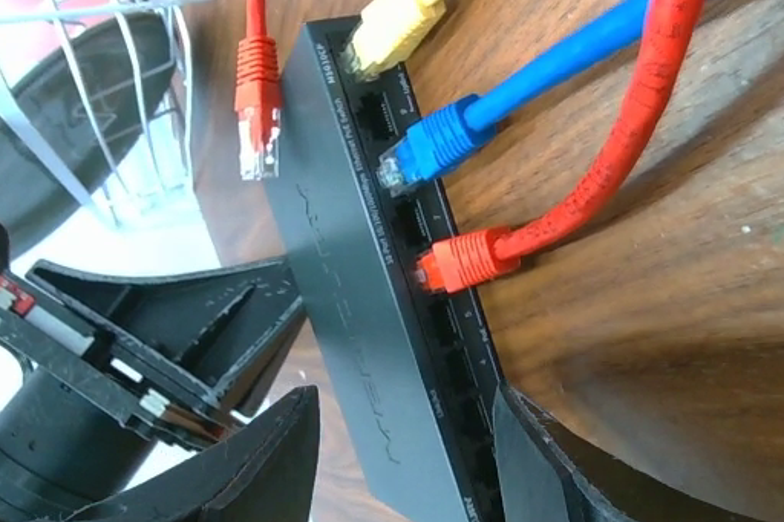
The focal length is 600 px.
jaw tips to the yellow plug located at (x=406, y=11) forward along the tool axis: 58 millimeters
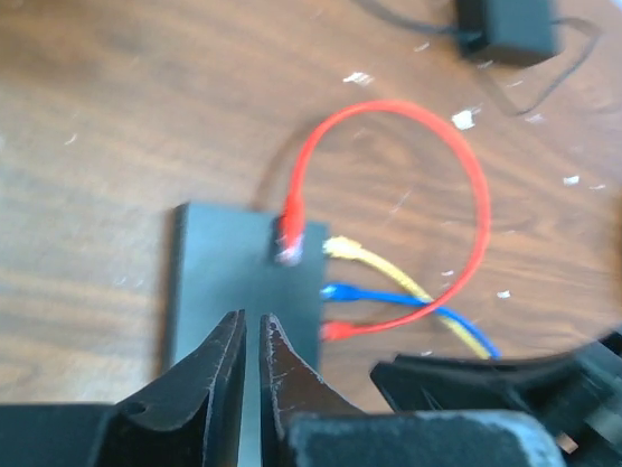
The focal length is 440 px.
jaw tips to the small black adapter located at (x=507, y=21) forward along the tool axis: 322 millimeters
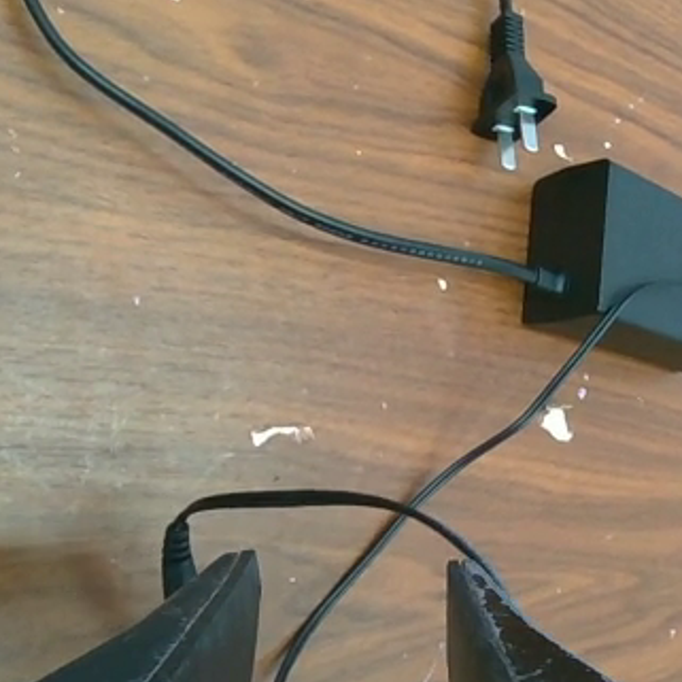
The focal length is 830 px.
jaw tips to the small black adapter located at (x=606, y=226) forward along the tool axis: 167 millimeters
